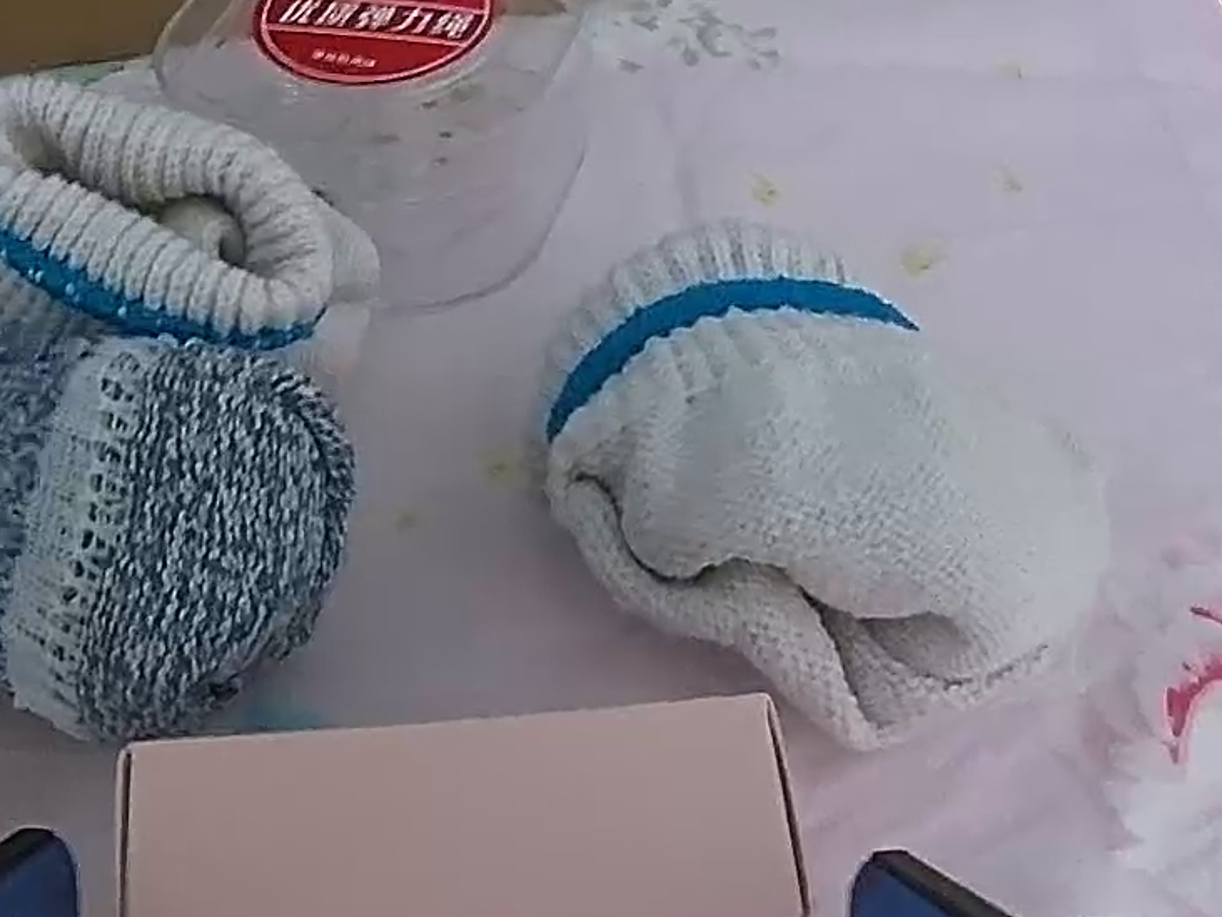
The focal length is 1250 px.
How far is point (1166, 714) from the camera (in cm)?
17.7
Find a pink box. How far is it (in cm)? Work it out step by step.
Position in the image: (605, 847)
Edge pixels: (118, 888), (797, 835)
Span in the image = √((797 - 118)² + (888 - 835)²) = 681 px
Actual span ≈ 7.2 cm
Distance from the camera = focal length × actual span / span in the image = 1250 × 7.2 / 681 = 13.2 cm
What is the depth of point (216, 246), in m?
0.168
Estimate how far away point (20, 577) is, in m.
0.155
